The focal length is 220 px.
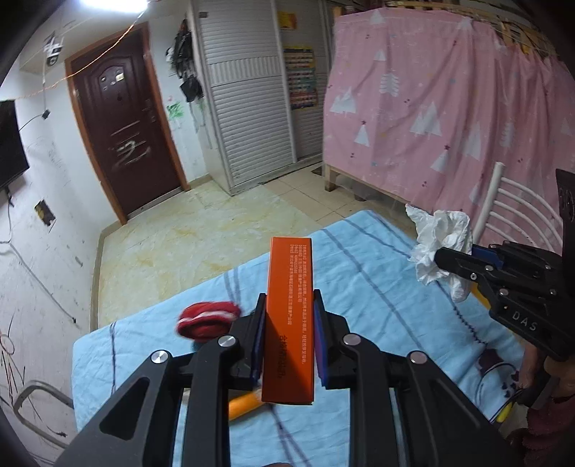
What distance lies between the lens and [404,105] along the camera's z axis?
39.34 inches

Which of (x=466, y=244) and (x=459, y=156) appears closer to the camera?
(x=466, y=244)

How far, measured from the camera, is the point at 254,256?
139.5 cm

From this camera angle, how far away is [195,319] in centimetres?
18.9

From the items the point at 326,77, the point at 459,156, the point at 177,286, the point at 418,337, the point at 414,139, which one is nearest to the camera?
the point at 418,337

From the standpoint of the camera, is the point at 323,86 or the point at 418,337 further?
the point at 323,86

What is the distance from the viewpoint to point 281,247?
12.5cm

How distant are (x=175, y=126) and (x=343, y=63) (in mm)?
1685

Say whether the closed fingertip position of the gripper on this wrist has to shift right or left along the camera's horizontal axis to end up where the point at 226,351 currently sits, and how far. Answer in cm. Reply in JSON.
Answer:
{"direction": "left", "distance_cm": 2.2}

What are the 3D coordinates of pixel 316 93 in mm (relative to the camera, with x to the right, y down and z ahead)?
(296, -1586, 1909)

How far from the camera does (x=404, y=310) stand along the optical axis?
230 millimetres

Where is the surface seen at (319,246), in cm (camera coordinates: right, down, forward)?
(4.5, 0.2, 31.9)

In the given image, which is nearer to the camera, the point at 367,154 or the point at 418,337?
the point at 418,337

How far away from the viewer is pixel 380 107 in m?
1.112

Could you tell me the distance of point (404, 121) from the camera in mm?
1045

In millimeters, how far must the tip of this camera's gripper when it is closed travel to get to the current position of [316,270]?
164

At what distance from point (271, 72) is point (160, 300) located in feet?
6.543

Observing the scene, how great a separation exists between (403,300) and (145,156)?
2.462 m

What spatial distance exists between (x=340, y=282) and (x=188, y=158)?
2.369 meters

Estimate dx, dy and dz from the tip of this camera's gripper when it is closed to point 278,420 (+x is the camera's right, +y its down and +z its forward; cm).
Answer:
(-0.9, 13.1, 2.9)

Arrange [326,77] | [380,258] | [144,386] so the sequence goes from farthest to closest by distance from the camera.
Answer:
[326,77]
[380,258]
[144,386]

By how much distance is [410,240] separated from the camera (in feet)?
1.011

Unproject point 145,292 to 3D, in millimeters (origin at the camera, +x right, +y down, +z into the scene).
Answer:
(-974, 324, 1252)

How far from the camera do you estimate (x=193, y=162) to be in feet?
7.071

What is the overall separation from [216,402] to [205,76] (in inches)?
74.25

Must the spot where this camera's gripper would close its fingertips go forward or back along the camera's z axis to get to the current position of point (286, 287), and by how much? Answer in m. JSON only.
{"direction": "back", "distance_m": 0.020}

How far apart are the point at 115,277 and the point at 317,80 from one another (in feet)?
8.684
